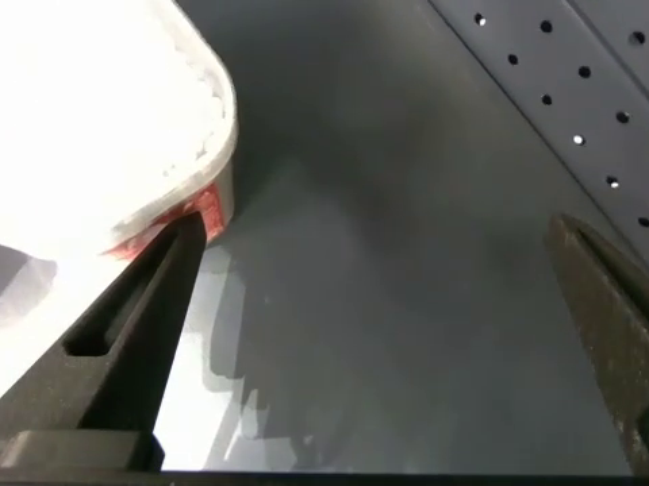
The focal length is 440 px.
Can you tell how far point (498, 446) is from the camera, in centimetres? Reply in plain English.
It's 19 centimeters away.

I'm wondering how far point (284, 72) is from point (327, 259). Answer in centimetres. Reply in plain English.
Close to 9 centimeters.

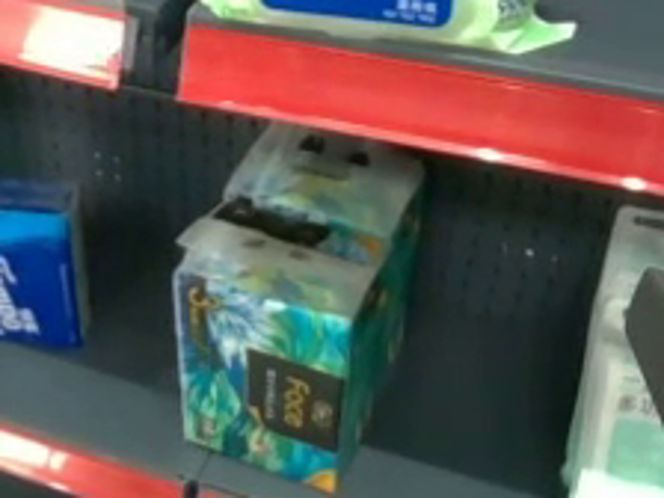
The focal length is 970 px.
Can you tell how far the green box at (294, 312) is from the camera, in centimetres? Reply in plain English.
It's 65 centimeters away.

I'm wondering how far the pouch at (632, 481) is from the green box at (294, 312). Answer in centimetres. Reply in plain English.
Close to 27 centimeters.

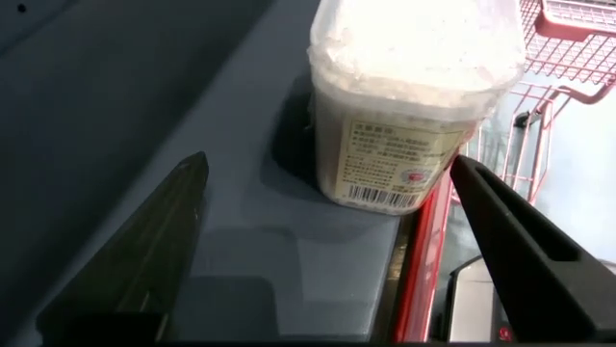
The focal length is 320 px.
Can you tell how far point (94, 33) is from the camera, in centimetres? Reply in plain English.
It's 24 centimeters away.

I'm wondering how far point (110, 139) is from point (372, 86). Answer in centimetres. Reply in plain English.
Close to 17 centimeters.

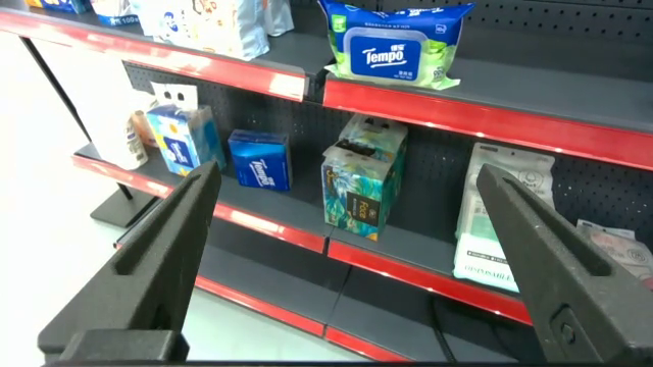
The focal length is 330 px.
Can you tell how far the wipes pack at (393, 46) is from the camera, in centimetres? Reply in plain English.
It's 44 centimeters away.

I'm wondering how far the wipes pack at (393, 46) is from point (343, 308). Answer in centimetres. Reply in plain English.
Close to 79 centimeters.

